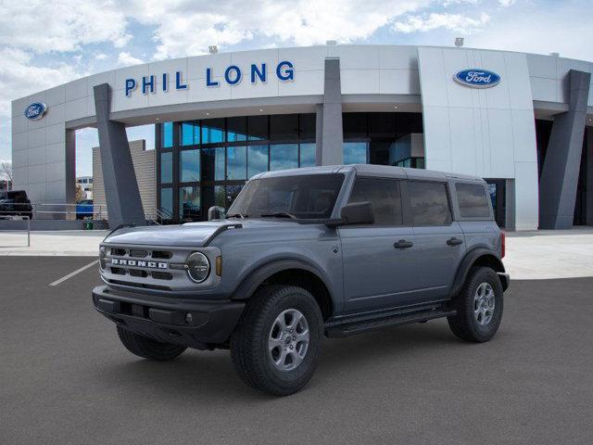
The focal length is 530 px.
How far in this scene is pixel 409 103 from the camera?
26.3m

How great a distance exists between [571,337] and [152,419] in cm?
492

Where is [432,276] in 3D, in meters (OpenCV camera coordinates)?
(1.43, 0.57, 5.59)

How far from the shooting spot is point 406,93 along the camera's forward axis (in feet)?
85.1

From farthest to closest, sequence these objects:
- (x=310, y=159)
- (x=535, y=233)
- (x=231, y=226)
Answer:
(x=310, y=159), (x=535, y=233), (x=231, y=226)

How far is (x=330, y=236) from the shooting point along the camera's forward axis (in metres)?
4.72

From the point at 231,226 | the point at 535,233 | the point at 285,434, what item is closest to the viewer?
the point at 285,434

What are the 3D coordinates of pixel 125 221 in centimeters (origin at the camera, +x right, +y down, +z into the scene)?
(-965, -8, 3000)

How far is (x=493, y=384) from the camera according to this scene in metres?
4.55

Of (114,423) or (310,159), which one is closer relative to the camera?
(114,423)

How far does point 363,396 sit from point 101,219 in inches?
1309

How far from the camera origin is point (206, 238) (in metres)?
4.04

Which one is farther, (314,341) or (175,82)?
(175,82)

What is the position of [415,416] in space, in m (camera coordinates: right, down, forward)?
(0.85, 1.39, 3.81)

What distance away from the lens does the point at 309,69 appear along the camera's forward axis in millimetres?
25781

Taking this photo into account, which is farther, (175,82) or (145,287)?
(175,82)

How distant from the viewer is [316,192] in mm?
5242

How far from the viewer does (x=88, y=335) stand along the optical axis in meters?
6.39

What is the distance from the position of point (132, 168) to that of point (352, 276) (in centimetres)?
2803

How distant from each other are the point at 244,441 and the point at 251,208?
269 centimetres

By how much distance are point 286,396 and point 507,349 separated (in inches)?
109

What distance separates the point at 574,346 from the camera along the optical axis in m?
5.85

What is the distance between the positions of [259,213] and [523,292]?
20.8 feet
